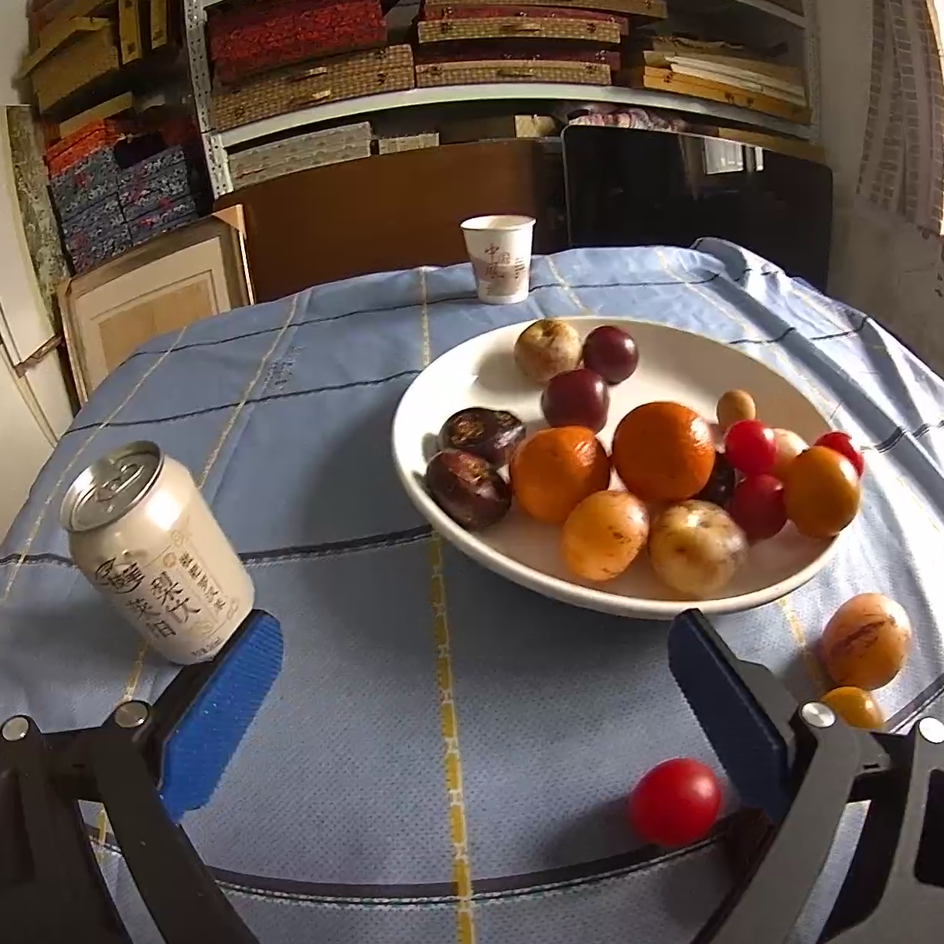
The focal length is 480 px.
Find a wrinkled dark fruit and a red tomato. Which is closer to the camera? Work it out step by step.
Wrinkled dark fruit: at (461, 481), depth ≈ 20.1 cm
Red tomato: at (676, 799), depth ≈ 11.2 cm
Compare the depths: 11.2 < 20.1
Answer: red tomato
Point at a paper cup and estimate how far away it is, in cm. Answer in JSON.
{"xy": [500, 240], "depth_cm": 41.3}
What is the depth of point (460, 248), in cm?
116.6
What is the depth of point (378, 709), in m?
0.170
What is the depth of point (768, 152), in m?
0.951
